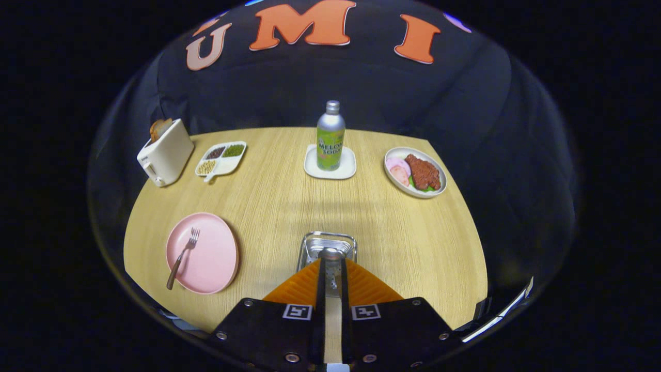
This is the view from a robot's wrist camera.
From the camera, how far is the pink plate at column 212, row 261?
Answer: 24.8 cm
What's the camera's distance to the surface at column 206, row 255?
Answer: 25.3 cm
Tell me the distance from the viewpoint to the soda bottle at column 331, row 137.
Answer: 33.4 cm
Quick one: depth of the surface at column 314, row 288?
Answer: 9.3 cm
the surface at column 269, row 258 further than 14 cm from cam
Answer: yes
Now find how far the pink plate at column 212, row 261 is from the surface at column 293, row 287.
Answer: 28.3 cm
